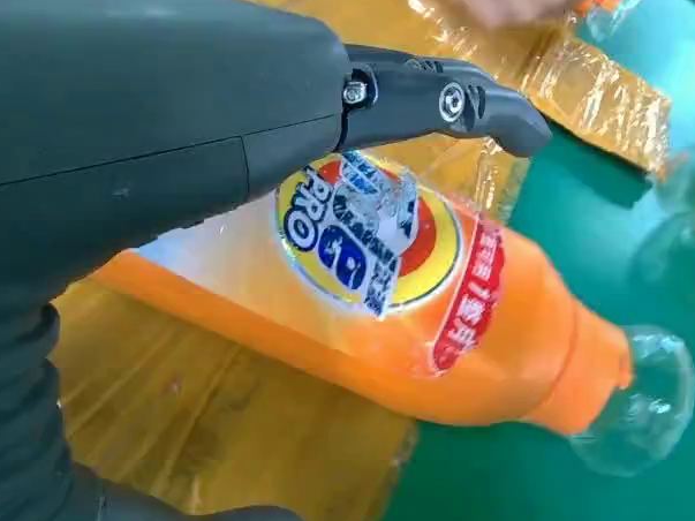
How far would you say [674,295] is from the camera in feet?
0.651

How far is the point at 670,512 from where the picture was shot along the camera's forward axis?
15.4 cm

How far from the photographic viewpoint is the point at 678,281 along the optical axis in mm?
202

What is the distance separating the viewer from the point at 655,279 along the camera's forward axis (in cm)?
20.0

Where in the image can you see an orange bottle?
(453, 326)
